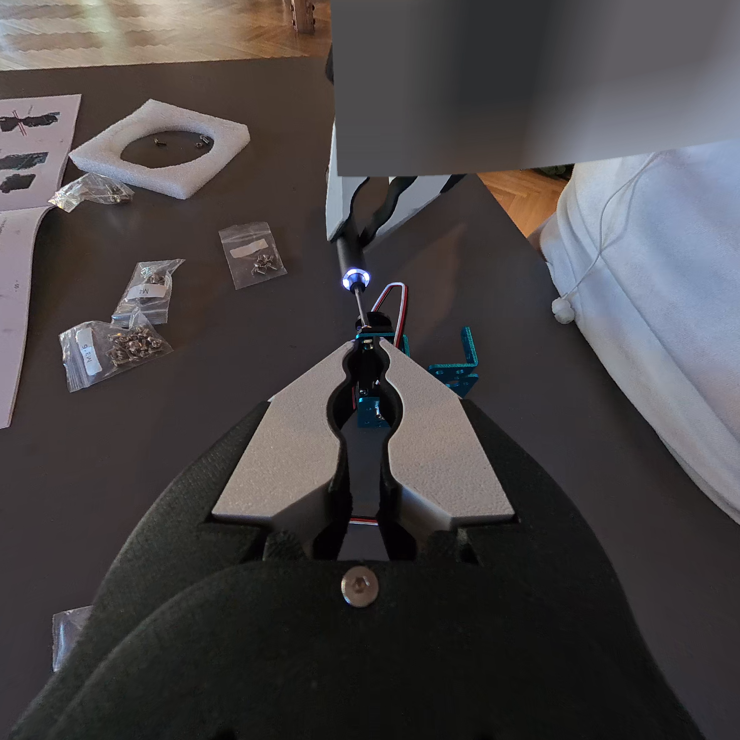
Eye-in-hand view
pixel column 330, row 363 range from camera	0.113 m
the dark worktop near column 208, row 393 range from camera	0.195 m
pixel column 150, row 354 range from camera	0.205 m
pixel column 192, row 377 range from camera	0.199 m
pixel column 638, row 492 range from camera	0.181 m
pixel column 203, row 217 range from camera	0.271 m
